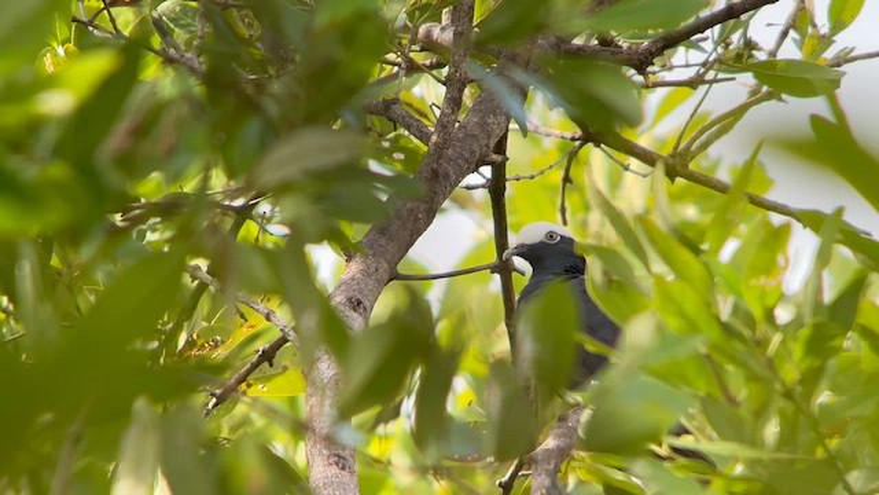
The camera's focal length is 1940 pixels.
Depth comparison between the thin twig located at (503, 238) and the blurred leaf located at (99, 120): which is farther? thin twig
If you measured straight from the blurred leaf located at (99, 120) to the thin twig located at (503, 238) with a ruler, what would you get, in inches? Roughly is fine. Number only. 25
